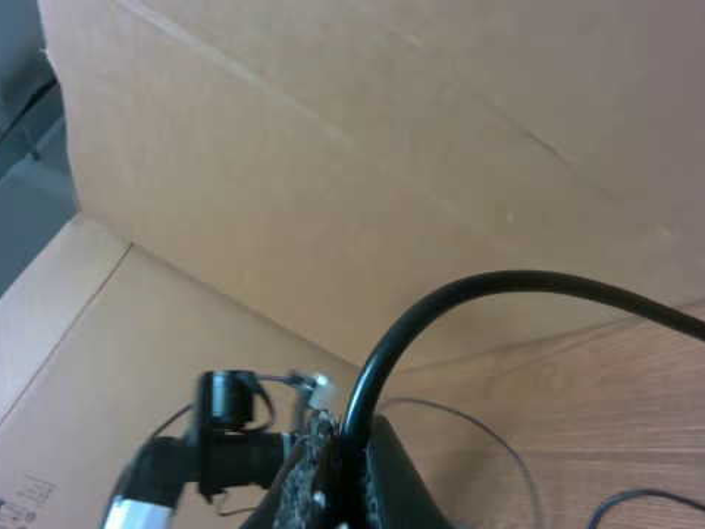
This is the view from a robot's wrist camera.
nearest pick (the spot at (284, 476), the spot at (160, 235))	The spot at (284, 476).
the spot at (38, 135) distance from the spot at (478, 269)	3848 millimeters.
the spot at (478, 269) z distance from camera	609 millimeters.
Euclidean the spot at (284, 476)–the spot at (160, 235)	915 millimeters.
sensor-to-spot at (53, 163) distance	3531 millimeters.
